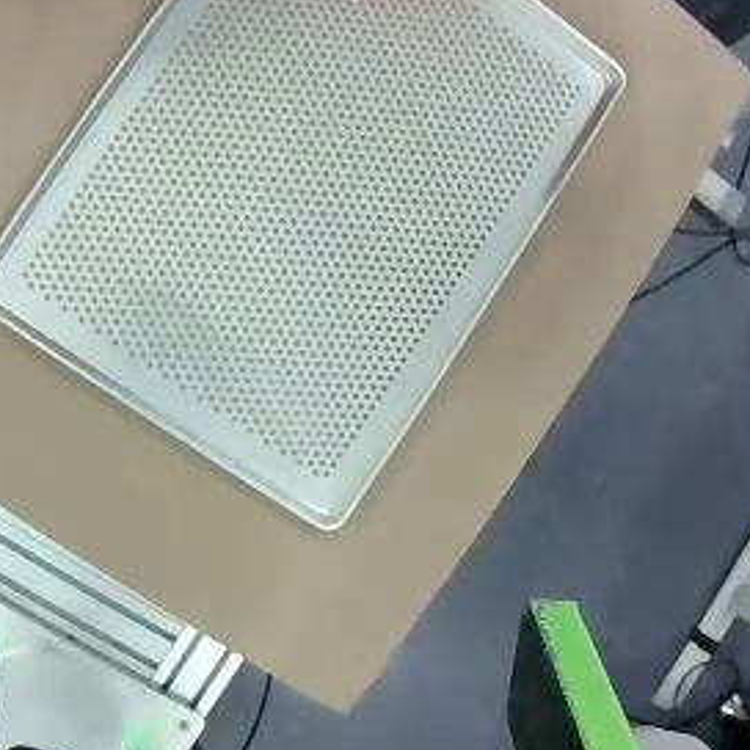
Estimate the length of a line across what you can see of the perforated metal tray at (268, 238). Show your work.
Real span ≈ 30.5 cm
Opposite edges: (125, 60), (485, 300)
Apparent span = √((485 - 125)² + (300 - 60)²) = 433 px
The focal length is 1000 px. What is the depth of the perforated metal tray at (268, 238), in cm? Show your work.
Distance from the camera = focal length · real span / apparent span = 1000 · 30.5 / 433 = 70.4 cm
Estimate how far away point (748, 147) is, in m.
1.676
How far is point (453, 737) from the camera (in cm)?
169.2
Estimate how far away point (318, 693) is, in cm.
71.5
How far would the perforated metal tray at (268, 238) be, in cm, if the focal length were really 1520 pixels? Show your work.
Distance from the camera = focal length · real span / apparent span = 1520 · 30.5 / 433 = 107.1 cm
